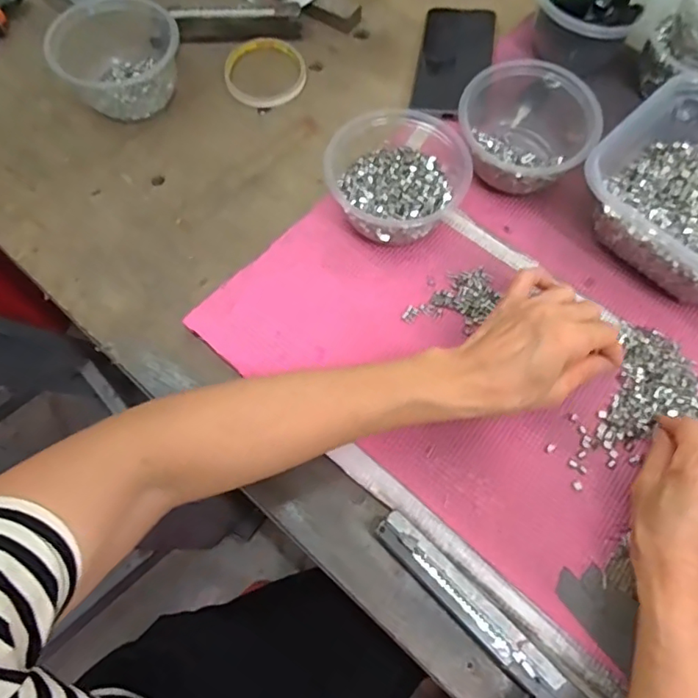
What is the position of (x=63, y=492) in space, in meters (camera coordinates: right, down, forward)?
(-0.146, 0.073, 0.295)

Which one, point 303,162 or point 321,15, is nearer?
point 303,162

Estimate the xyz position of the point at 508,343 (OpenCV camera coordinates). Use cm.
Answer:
(10.6, -0.4, 36.8)

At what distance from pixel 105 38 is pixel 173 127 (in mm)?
99

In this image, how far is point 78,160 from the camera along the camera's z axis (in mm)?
531

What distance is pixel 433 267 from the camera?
47.6 centimetres

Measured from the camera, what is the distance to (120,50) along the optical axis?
1.807ft

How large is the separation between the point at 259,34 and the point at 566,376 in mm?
466

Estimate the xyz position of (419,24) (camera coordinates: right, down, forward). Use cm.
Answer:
(7.7, -34.9, 59.7)

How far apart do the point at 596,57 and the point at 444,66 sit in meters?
0.220

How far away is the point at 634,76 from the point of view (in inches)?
21.46

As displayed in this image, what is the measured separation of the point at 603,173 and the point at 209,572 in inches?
36.63

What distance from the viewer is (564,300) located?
15.67 inches

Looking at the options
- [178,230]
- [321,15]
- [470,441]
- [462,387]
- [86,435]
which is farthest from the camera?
[321,15]

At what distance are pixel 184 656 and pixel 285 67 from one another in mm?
585

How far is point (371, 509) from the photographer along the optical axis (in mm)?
413

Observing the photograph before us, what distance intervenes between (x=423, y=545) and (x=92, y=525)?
0.662ft

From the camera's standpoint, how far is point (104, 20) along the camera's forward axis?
0.526 meters

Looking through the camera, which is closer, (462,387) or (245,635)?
(462,387)

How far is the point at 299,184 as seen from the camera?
52.8cm

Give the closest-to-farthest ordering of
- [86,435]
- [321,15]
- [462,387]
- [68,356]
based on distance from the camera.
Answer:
1. [86,435]
2. [462,387]
3. [321,15]
4. [68,356]

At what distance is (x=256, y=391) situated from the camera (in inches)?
13.99

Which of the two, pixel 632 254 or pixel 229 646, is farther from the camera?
pixel 229 646
